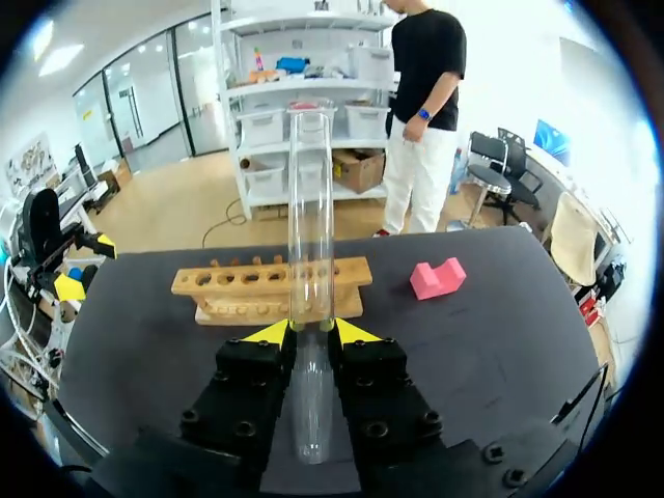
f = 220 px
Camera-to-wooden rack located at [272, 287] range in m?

0.229

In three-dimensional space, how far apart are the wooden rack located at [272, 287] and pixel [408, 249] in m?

0.268

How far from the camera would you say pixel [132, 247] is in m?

1.509

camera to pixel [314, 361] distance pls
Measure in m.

0.092

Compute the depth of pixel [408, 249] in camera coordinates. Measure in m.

0.384

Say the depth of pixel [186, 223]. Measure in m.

1.722

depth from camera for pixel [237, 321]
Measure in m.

0.275

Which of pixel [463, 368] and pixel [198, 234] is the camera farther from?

pixel [198, 234]

